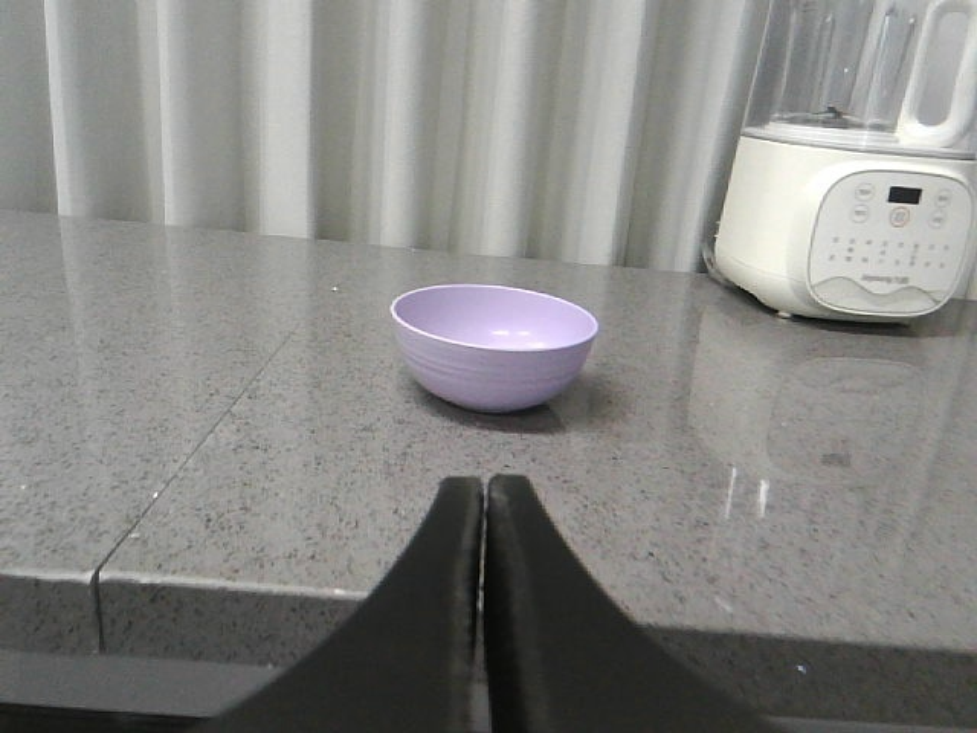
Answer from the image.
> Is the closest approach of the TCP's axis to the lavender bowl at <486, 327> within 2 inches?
No
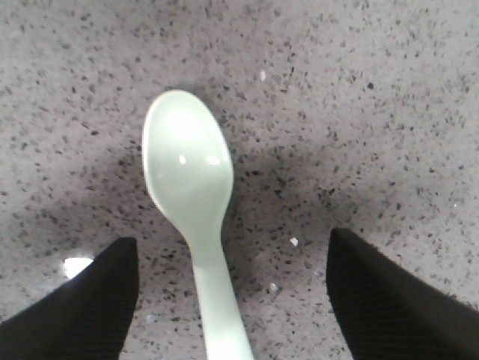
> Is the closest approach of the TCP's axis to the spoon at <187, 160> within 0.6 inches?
No
